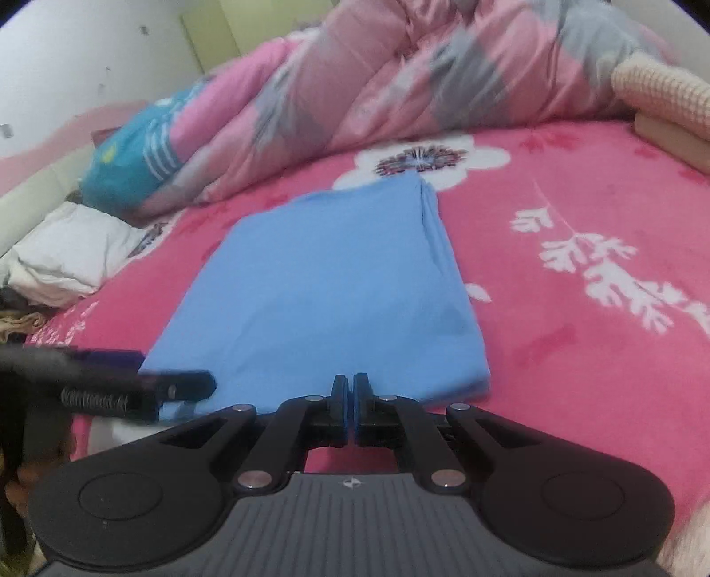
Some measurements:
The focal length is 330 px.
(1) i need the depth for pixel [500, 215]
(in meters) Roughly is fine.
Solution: Around 0.24 meters.
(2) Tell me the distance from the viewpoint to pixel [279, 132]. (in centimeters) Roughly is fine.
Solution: Around 51 centimeters.
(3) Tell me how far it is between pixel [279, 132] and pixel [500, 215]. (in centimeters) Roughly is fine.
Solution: Around 43 centimeters.
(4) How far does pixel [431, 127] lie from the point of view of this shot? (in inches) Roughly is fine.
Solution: Around 18 inches.
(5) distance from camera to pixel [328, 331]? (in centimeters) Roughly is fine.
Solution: Around 19 centimeters.
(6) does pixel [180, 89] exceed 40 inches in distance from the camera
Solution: Yes.
